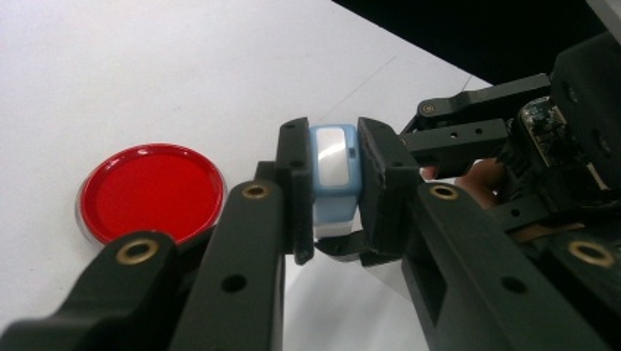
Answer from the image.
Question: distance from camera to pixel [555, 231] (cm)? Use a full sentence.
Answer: The range from the camera to pixel [555, 231] is 12.1 cm.

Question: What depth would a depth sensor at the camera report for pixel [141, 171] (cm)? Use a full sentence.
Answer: In this image, the depth of pixel [141, 171] is roughly 18.9 cm.

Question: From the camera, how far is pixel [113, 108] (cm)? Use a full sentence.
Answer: Measured from the camera, pixel [113, 108] is 23.2 cm away.

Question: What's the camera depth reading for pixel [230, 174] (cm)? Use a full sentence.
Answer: Along the camera's viewing axis, pixel [230, 174] is 22.2 cm out.

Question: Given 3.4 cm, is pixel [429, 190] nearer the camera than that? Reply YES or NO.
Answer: NO.

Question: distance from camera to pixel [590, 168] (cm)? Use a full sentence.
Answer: The camera is separated from pixel [590, 168] by 11.5 cm.

